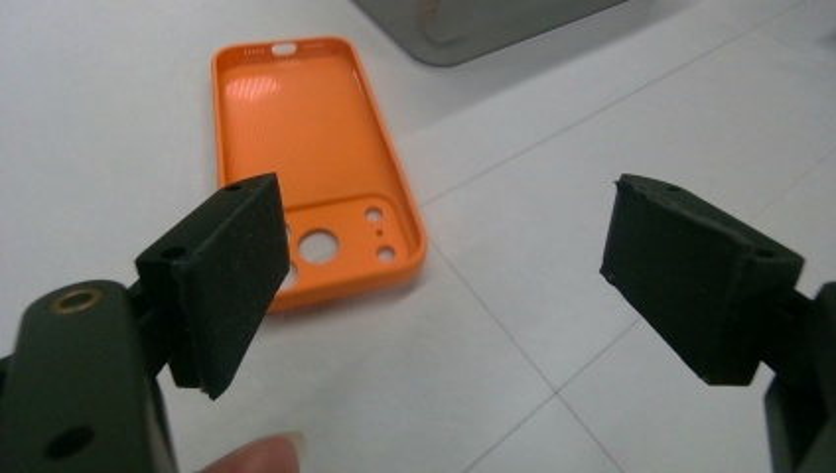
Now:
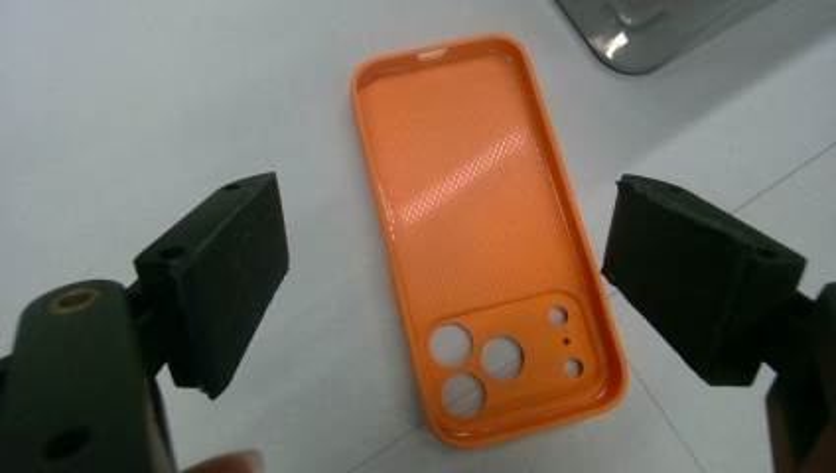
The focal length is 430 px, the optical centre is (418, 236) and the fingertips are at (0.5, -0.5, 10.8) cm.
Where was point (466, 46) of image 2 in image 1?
[311, 43]
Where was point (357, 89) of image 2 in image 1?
[217, 65]
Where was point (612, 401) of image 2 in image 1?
[413, 268]
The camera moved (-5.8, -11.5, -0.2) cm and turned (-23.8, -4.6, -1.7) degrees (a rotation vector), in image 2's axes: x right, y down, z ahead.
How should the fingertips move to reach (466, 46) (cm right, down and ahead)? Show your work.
Match in image 1: (311, 43)
Lens distortion: small
Without the rotation = (311, 43) rotated by (23.8, 4.6, 1.7) degrees = (327, -237)
Shift in y = -237 - 46 = -283 px
Pixels from centre = -237 - 236 = -473 px
Depth = (focal length * move down - pixels from centre * move ahead) / shift = (430 * (-11.5) - (-473) * (-0.2)) / (-283) = (-4945 - 94.6) / (-283) = -5039.6 / (-283) = 17.8 cm
Right of the camera = (x - centre x) * depth / focal length = (466 - 418) * 17.8 / 430 = 2.0 cm
Down from the camera = (y - centre y) * depth / focal length = (46 - 236) * 17.8 / 430 = -7.9 cm
From the fingertips = (right, down, depth) - fingertips = (2.0, -7.9, 17.8) - (0.5, -0.5, 10.8) = (1.5, -7.4, 7.0) cm
Between the fingers? no
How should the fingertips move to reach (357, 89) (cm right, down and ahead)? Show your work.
Match in image 1: (217, 65)
Lens distortion: small
Without the rotation = (217, 65) rotated by (23.8, 4.6, 1.7) degrees = (211, -195)
Shift in y = -195 - 89 = -284 px
Pixels from centre = -195 - 236 = -431 px
Depth = (focal length * move down - pixels from centre * move ahead) / shift = (430 * (-11.5) - (-431) * (-0.2)) / (-284) = (-4945 - 86.2) / (-284) = -5031.2 / (-284) = 17.7 cm
Right of the camera = (x - centre x) * depth / focal length = (357 - 418) * 17.7 / 430 = -2.5 cm
Down from the camera = (y - centre y) * depth / focal length = (89 - 236) * 17.7 / 430 = -6.1 cm
From the fingertips = (right, down, depth) - fingertips = (-2.5, -6.1, 17.7) - (0.5, -0.5, 10.8) = (-3.0, -5.6, 6.9) cm
Between the fingers? no
